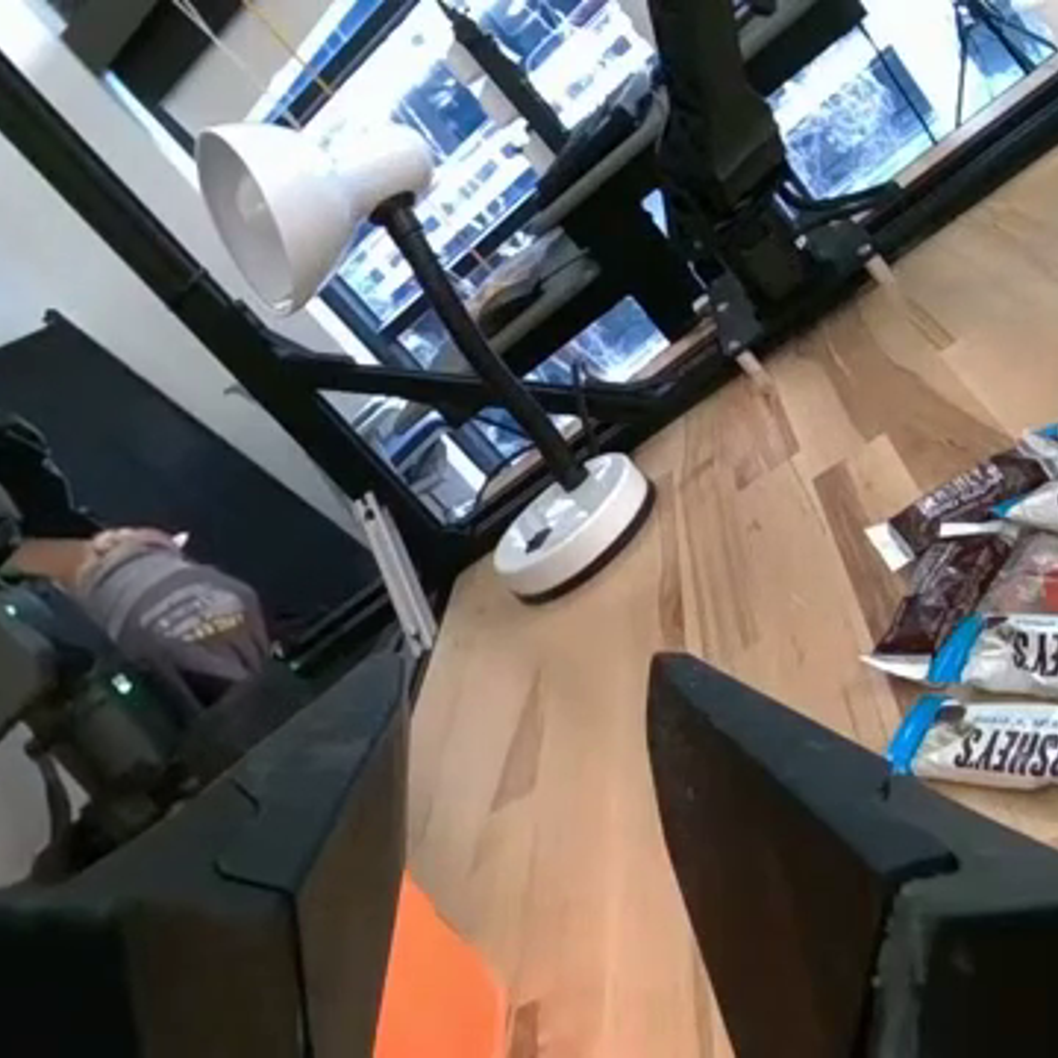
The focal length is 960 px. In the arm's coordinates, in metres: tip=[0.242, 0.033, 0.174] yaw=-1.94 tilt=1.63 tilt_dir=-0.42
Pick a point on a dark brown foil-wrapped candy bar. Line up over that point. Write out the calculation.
Dark brown foil-wrapped candy bar: at (1006, 474)
Going straight down, the gripper lands: below the picture
Gap right in the picture ≈ 0.134 m
Gap up in the picture ≈ 0.273 m
Picture right, in the arm's axes = (cos(yaw), sin(yaw)) = (cos(-1.94), sin(-1.94)) = (-0.361, -0.933)
Picture up, in the arm's axes = (-sin(yaw), cos(yaw)) = (0.933, -0.361)
Move = gap right × picture right + gap up × picture up = 0.134 × (-0.361, -0.933) + 0.273 × (0.933, -0.361) = (0.206, -0.224) m
New position = tip + move = (0.242, 0.033) + (0.206, -0.224) = (0.448, -0.191) m
Length of the move = √(0.206² + (-0.224)²) = 0.304 m
Lined up before the move (within 0.02 m)? 0.304 ≥ 0.02, so no
